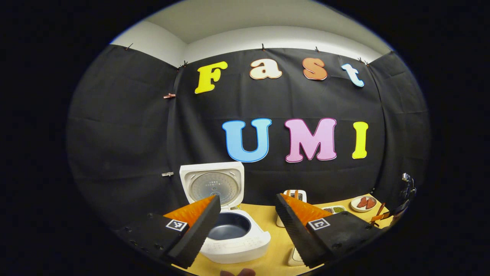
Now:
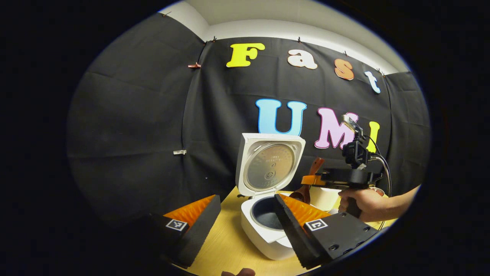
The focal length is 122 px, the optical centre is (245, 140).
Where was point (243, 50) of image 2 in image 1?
[208, 73]
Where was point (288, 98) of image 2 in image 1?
[252, 116]
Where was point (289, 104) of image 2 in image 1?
[253, 122]
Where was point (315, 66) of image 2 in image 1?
[279, 73]
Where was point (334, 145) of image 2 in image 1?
[309, 157]
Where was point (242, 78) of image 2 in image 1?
[209, 103]
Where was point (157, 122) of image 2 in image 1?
[144, 151]
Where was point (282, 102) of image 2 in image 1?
[246, 122]
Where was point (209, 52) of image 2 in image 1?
[181, 79]
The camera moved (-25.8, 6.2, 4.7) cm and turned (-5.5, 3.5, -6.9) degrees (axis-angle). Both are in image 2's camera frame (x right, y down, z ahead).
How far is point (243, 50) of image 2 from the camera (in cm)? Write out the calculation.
In image 1: (208, 73)
Lens distortion: too large to triangulate
Depth ≈ 72.4 cm
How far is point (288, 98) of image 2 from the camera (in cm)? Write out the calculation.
In image 1: (252, 116)
Lens distortion: too large to triangulate
Depth ≈ 71.7 cm
